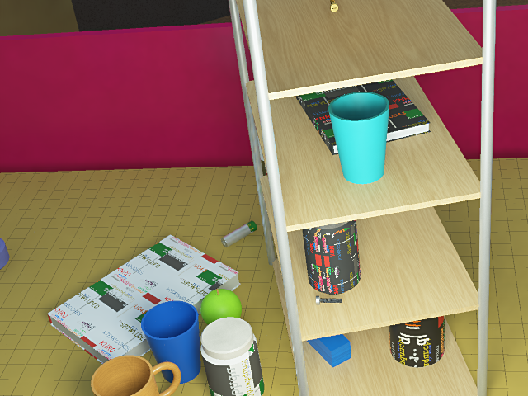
Seen from the camera, of the jar at 232,358 and the surface at 427,81 the further one is the surface at 427,81.
Seen from the camera, of the battery at 238,233 and the cup at 178,346 the further one is the battery.
Seen from the camera, of the surface at 471,173 and the surface at 228,316 the further one is the surface at 228,316.
Seen from the camera, of the surface at 111,213 and the surface at 353,359 the further one is the surface at 111,213.
Seen from the camera, of the surface at 25,47 and the mug at 132,377 the further one is the surface at 25,47.
The surface at 91,301 has a depth from the camera of 1.35 metres.
